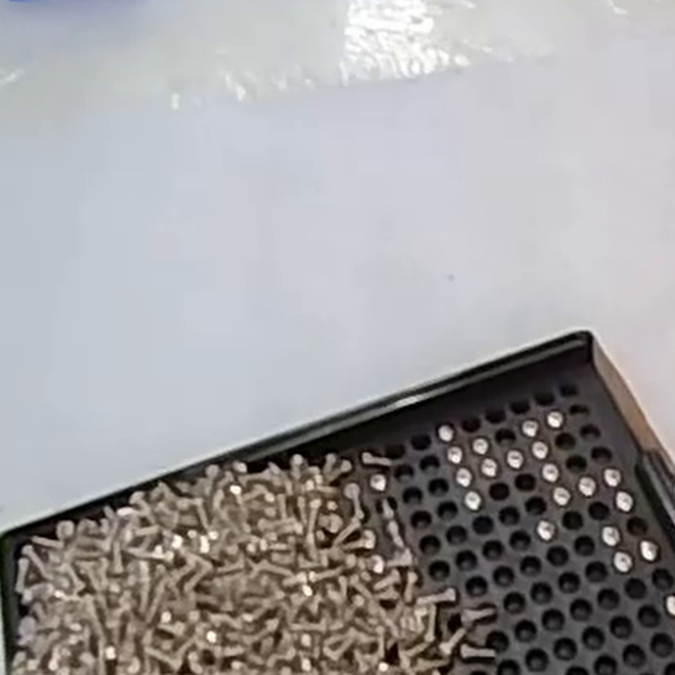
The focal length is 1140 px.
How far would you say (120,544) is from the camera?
247mm

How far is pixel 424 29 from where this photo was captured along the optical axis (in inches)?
14.06

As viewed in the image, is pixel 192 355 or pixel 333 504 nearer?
pixel 333 504

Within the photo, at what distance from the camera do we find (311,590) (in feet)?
0.78

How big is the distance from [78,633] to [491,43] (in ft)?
0.70

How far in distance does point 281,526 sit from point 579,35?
188mm

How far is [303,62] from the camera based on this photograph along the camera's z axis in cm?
35.7

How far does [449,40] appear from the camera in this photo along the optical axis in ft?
1.16

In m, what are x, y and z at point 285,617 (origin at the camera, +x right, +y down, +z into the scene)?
(-0.010, 0.055, 0.235)

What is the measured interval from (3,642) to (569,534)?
0.384ft

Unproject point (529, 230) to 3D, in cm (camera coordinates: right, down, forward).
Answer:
(5.3, -2.9, 30.6)

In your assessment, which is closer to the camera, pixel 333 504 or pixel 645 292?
pixel 333 504

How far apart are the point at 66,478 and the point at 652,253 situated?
0.16 metres

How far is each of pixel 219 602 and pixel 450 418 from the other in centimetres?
6.6

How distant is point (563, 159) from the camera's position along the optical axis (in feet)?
1.05

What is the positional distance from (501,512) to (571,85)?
0.15m

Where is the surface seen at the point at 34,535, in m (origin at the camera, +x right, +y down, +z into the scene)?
(-0.064, 0.041, 0.257)

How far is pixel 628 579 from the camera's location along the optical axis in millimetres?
236

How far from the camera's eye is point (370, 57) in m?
0.35

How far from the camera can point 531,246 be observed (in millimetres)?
304
